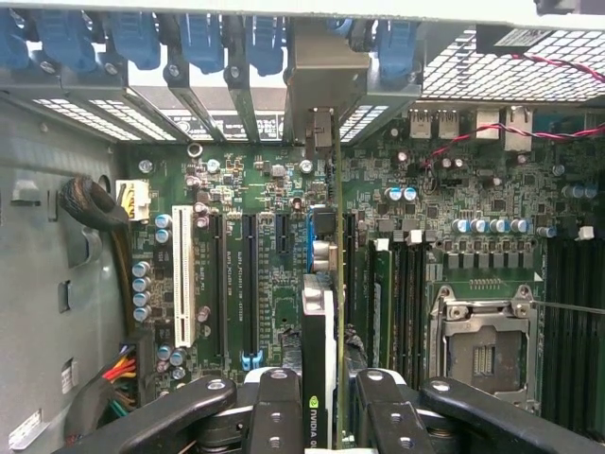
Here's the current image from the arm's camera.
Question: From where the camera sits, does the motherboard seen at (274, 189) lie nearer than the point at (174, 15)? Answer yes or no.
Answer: no

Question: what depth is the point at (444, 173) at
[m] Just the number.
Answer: 0.243

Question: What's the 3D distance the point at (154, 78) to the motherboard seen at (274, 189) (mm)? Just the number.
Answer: 119

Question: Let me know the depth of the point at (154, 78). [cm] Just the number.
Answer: 12.7

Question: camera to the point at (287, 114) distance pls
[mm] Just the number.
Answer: 170

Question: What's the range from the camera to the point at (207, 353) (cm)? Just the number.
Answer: 23.9

